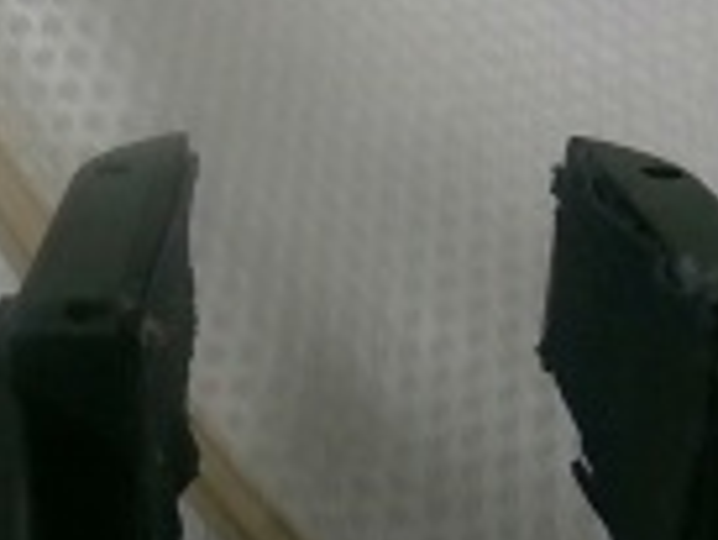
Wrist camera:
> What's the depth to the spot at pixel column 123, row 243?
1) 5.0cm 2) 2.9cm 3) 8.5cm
3) 8.5cm
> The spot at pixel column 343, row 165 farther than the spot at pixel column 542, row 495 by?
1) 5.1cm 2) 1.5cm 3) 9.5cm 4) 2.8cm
4) 2.8cm
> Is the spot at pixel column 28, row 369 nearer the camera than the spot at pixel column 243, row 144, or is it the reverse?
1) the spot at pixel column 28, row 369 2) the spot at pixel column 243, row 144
1) the spot at pixel column 28, row 369
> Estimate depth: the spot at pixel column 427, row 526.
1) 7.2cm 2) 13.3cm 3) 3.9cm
2) 13.3cm
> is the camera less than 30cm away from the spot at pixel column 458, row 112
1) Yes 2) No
1) Yes
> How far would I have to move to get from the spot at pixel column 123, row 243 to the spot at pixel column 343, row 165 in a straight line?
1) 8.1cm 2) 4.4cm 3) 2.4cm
1) 8.1cm
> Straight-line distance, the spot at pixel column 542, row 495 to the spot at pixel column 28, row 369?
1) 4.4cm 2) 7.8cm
2) 7.8cm
